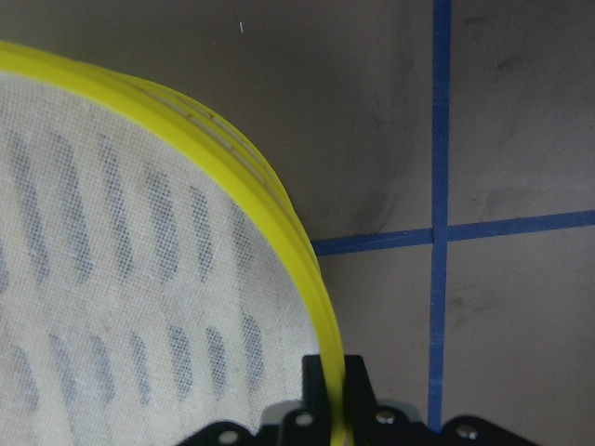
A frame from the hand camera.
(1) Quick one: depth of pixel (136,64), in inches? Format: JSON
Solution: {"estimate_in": 8.4}
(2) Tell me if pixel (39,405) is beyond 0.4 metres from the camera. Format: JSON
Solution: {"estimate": false}
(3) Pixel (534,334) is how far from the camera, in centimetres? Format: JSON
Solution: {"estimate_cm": 28.8}
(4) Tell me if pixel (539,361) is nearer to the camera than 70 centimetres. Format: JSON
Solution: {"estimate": true}
